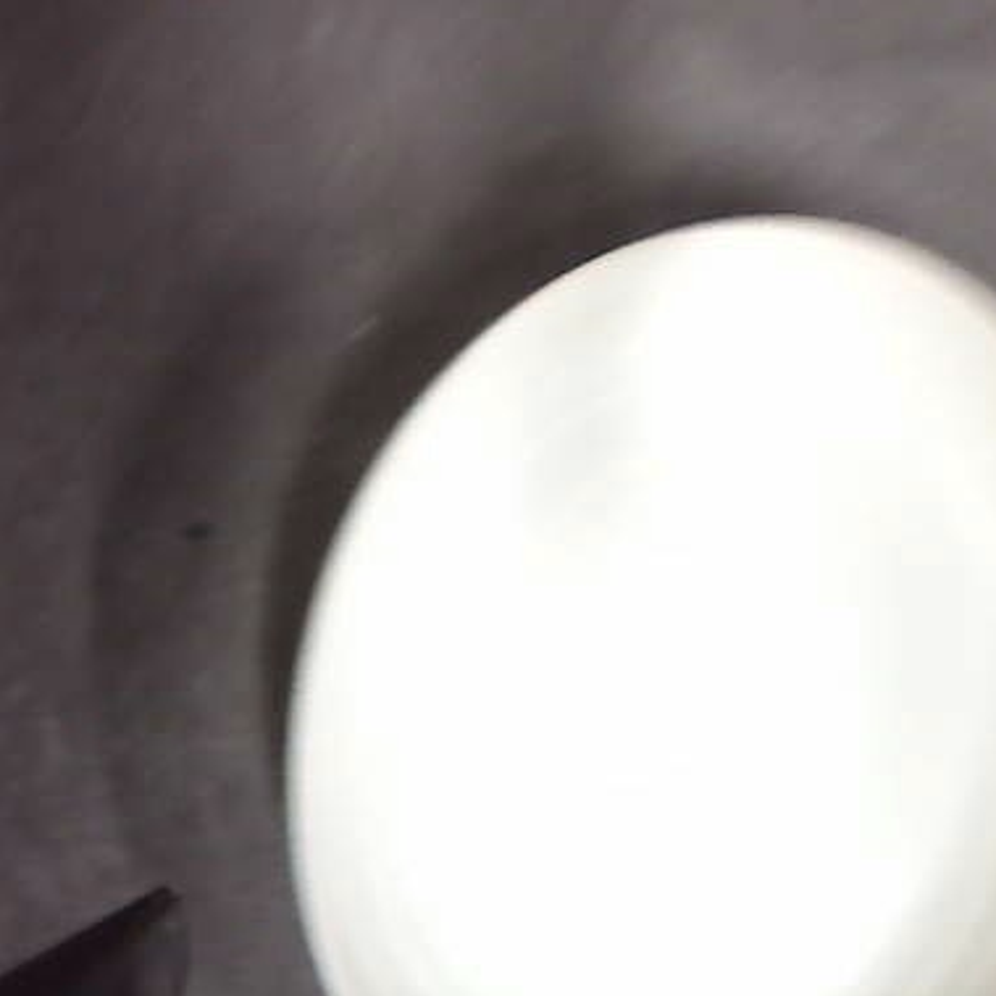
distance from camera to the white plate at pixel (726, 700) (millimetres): 255
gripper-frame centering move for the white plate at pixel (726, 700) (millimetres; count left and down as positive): -20, 33
